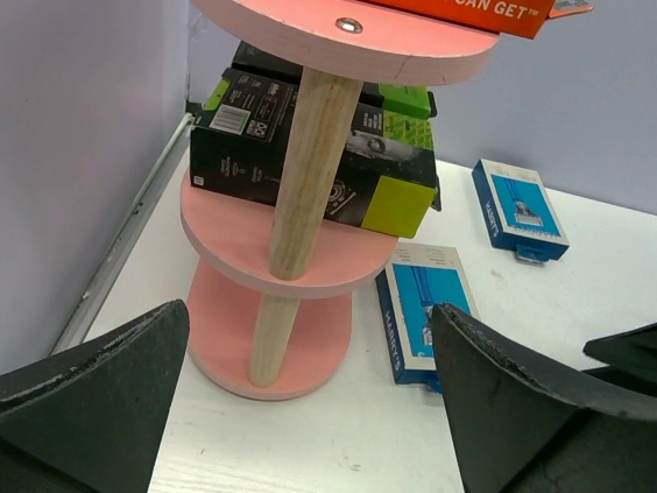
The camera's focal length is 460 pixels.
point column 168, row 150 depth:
72.4 centimeters.
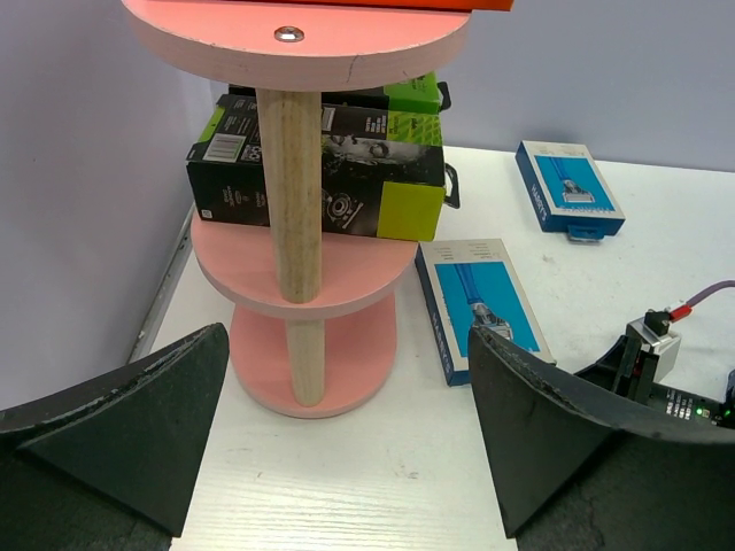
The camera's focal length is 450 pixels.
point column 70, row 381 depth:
42.1 centimeters.
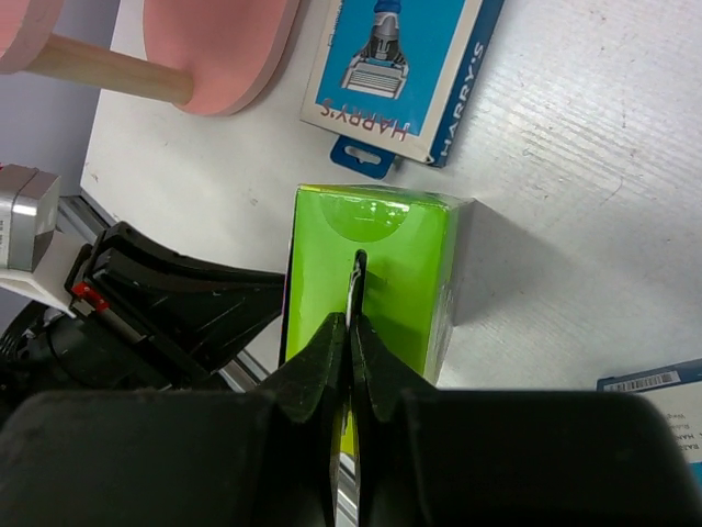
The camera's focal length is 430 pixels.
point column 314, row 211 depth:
15.3 centimeters.
